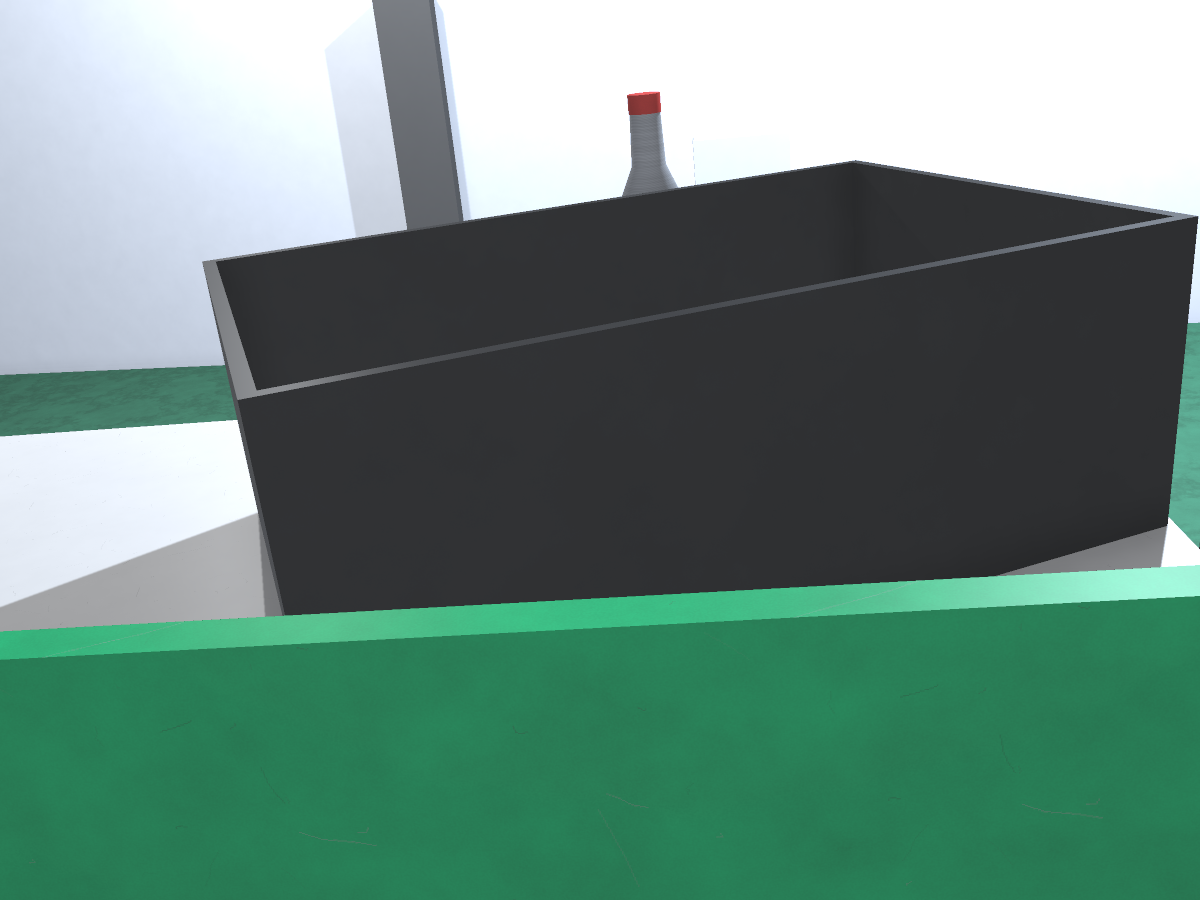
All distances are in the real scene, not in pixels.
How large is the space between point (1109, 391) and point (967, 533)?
133mm

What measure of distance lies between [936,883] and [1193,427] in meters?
2.399

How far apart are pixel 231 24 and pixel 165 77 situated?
27.0 cm

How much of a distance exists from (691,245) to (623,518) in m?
0.456

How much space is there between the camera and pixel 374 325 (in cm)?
96.1

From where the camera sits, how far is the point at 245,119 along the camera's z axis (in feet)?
11.067

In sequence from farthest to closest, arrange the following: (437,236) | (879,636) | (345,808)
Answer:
1. (437,236)
2. (345,808)
3. (879,636)

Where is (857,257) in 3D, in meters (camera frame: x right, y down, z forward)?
(0.248, -0.185, 1.098)

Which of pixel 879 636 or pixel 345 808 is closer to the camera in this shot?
pixel 879 636

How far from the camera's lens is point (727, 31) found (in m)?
3.074

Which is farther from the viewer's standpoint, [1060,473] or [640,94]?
[640,94]

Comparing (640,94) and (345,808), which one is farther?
(640,94)

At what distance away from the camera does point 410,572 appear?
0.614 m

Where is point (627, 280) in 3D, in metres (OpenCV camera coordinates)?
(0.025, -0.153, 1.029)

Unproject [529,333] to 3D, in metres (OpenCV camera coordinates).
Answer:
(-0.063, -0.103, 1.012)

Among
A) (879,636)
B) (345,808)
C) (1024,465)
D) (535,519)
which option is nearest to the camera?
(879,636)

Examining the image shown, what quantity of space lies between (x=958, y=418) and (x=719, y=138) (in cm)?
235.2

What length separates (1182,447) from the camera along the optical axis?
2397 millimetres

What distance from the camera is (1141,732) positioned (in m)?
0.380

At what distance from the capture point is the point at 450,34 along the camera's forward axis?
3190 millimetres

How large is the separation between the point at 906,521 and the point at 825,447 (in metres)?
0.086

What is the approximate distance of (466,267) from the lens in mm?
973

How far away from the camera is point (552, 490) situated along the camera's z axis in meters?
0.629
